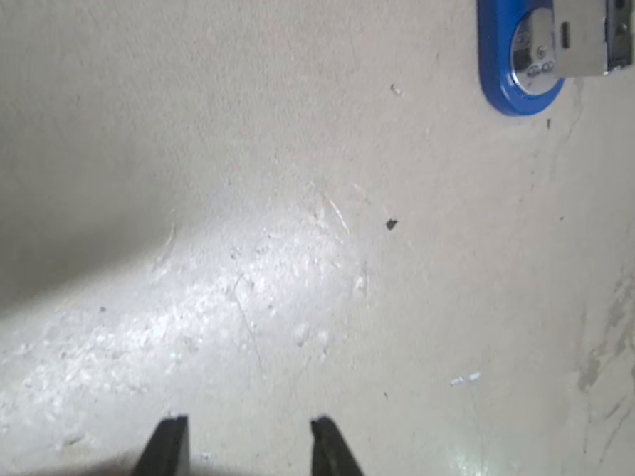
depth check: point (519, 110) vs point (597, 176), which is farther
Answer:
Point (597, 176) is further away.
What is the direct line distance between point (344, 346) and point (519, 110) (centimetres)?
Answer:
About 10.1 cm apart.
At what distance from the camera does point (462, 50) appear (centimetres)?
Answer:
Depth: 17.1 cm.
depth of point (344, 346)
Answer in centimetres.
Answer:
Around 17.9 cm.
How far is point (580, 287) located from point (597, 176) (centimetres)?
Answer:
My estimate is 4.7 cm.
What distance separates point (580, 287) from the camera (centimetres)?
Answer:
Maybe 23.8 cm.
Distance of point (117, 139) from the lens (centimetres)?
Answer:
Its depth is about 12.1 cm.
